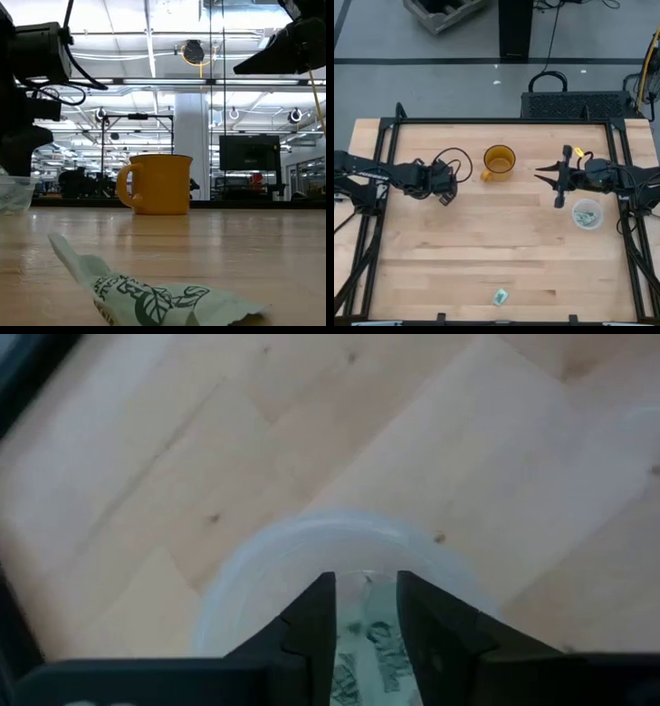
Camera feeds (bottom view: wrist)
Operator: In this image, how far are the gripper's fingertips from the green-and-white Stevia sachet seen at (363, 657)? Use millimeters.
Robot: 53 mm.
